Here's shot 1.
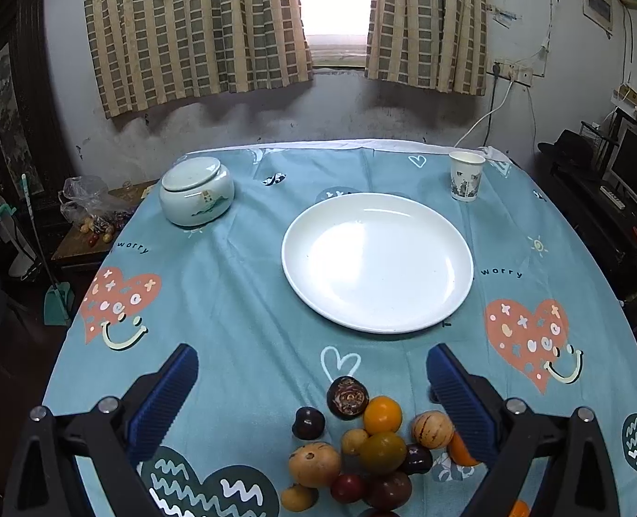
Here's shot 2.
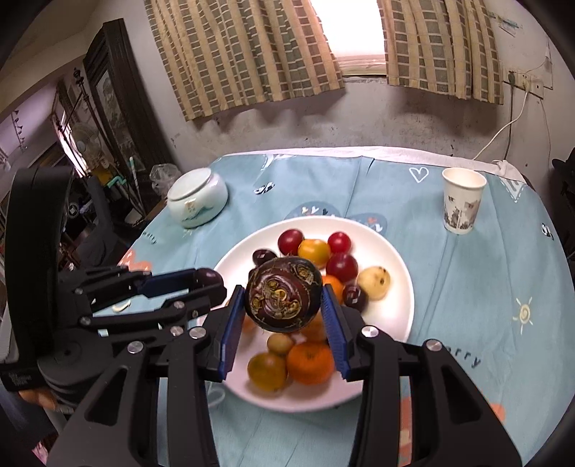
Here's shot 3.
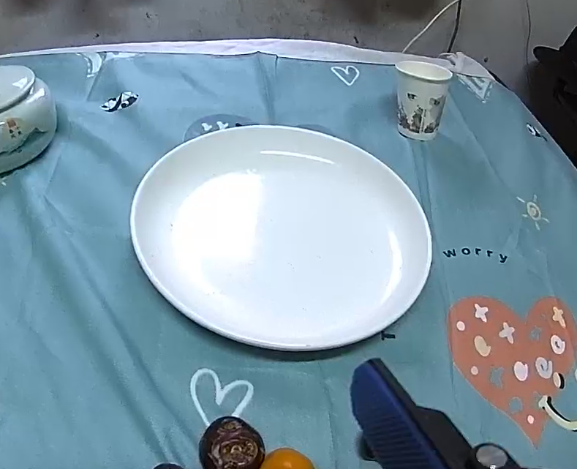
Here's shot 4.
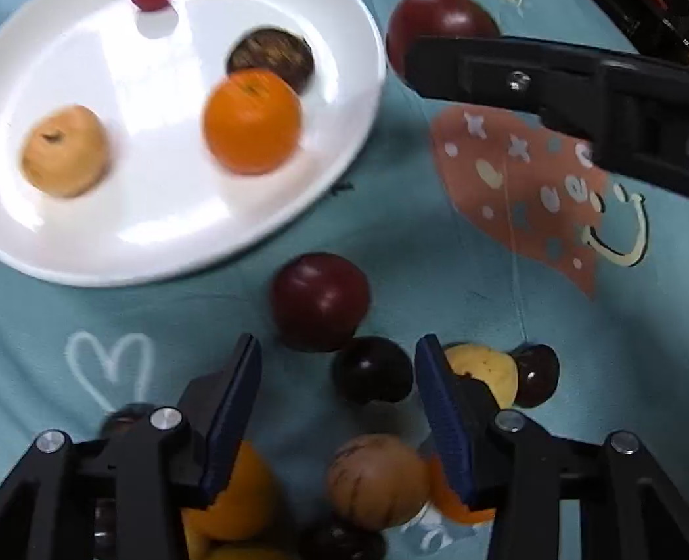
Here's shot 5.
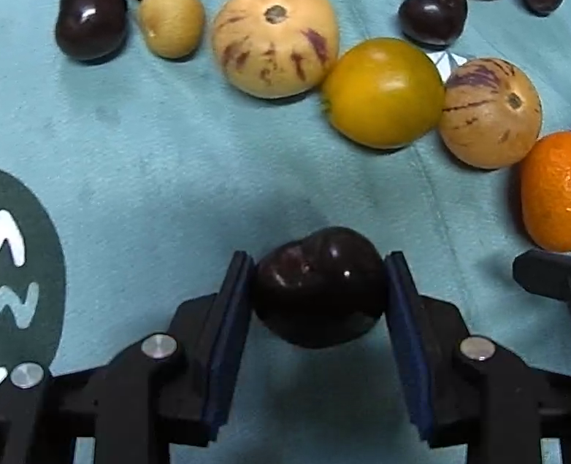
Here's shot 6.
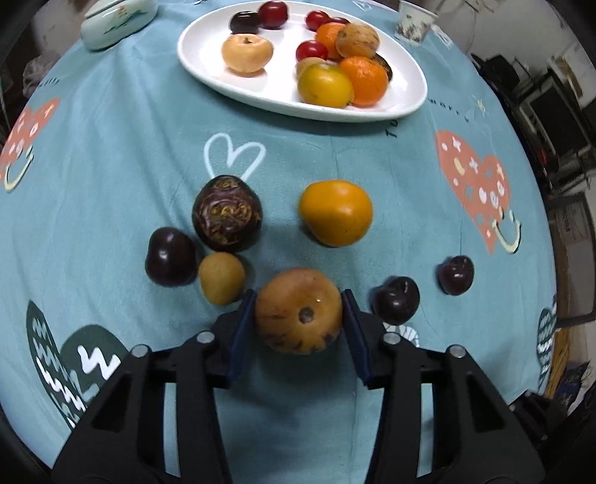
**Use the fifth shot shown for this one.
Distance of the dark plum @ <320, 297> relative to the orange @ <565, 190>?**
94 mm

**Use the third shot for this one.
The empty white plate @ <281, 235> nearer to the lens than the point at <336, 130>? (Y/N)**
Y

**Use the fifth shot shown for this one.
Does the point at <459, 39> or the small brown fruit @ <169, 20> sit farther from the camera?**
the point at <459, 39>

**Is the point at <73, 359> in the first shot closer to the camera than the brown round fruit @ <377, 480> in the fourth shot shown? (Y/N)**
N

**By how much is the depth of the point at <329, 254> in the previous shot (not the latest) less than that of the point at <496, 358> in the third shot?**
231 mm

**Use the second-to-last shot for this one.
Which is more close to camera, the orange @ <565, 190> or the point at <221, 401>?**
the point at <221, 401>

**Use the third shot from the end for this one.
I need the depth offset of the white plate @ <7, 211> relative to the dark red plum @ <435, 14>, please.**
48 mm

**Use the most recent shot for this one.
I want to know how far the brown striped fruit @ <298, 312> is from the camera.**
99 mm

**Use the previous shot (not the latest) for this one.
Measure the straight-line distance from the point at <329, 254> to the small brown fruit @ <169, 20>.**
100 mm

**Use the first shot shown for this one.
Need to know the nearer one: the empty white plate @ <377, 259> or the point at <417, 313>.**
the point at <417, 313>

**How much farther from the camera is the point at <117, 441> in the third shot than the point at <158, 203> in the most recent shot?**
127 mm

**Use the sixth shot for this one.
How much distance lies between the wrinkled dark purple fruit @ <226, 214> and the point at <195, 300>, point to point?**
53 mm

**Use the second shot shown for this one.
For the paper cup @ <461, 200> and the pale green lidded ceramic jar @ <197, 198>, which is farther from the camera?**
the pale green lidded ceramic jar

